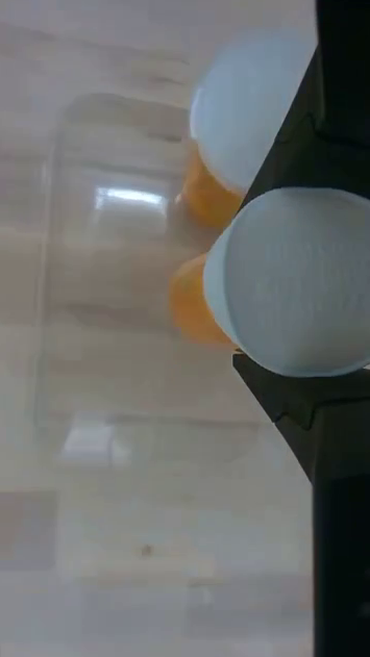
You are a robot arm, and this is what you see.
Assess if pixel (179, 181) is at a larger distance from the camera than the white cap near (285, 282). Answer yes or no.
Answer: yes
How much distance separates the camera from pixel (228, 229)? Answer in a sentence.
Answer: Pixel (228, 229) is at a depth of 7.2 cm.
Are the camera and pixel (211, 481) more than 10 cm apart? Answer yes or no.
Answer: yes
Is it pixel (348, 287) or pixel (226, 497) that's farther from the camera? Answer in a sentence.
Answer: Looking at pixel (348, 287) and pixel (226, 497), the one further back is pixel (226, 497).
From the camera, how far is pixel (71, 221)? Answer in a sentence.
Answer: By my estimate, pixel (71, 221) is 15.6 cm from the camera.
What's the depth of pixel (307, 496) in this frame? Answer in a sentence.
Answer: The range from the camera to pixel (307, 496) is 19.3 cm.
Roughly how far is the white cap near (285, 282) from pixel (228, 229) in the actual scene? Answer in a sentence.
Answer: Between the white cap near (285, 282) and pixel (228, 229), the distance is 1.6 cm.
